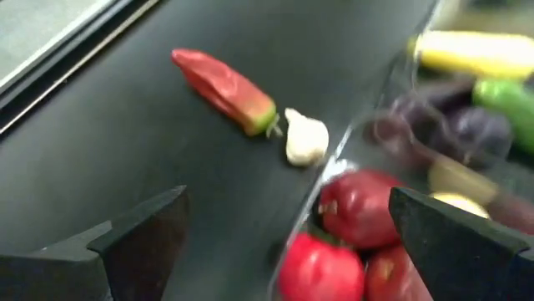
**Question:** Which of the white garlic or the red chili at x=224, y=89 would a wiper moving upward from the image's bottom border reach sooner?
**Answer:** The white garlic

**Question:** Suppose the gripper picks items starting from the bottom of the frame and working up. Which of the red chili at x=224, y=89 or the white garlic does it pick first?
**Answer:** The white garlic

